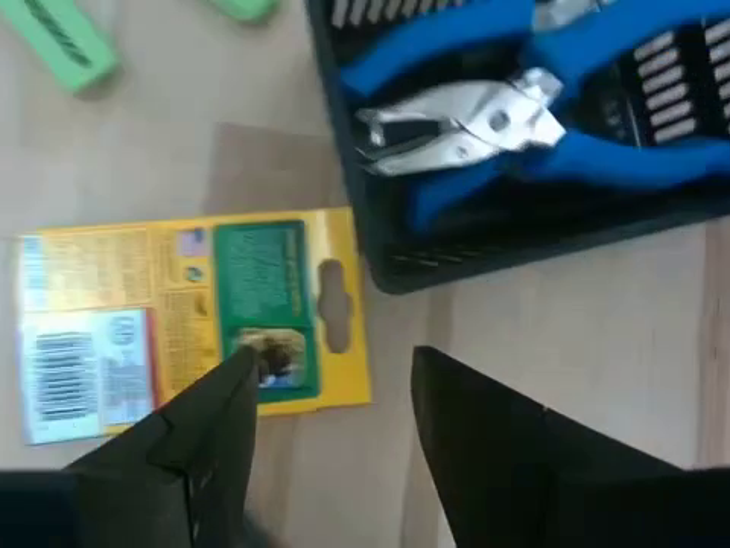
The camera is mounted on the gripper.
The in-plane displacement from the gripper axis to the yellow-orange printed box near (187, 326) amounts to 4.9 cm left and 2.0 cm down.
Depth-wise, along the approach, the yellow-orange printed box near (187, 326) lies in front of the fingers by 6.3 cm.
